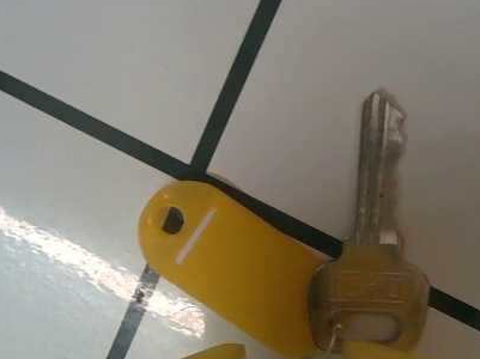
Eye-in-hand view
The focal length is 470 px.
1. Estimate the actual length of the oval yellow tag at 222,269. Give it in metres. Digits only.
0.040
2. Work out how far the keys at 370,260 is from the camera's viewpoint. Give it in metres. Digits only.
0.095
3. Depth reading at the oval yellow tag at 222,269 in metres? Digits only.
0.099
